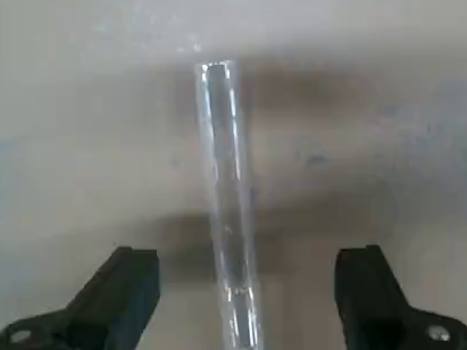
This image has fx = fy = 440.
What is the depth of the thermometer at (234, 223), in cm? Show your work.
True span: about 1.8 cm
Edges: (210, 227), (250, 222)
Span in pixels = sqrt((250 - 210)^2 + (227 - 222)^2) = 40 px
Distance from the camera = focal length * true span / span in pixels = 440 * 1.8 / 40 = 19.8 cm
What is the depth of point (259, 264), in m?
0.200
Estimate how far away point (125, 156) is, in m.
0.192
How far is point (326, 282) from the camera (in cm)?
20.2
